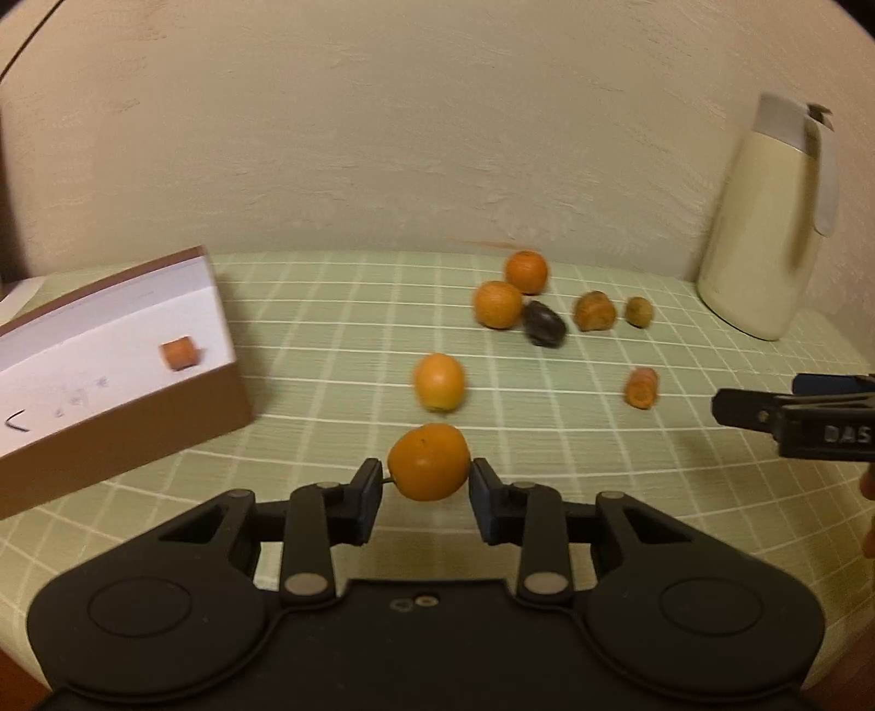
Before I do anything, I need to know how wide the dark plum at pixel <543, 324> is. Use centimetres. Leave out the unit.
3.9
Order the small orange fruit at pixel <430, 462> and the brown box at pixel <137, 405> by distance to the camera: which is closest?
small orange fruit
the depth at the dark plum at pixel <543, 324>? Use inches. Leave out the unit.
11.4
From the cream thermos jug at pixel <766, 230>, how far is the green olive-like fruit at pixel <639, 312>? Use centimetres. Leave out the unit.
18.0
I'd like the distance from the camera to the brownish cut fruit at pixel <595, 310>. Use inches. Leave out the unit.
12.2
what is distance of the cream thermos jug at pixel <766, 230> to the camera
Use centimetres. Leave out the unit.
28.4
